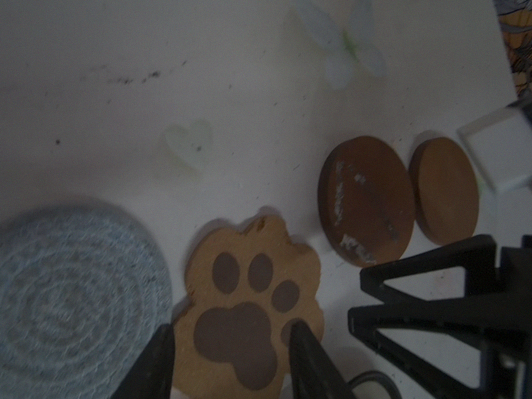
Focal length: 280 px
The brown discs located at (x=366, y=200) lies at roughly 24cm from the camera.
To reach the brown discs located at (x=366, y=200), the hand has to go right.
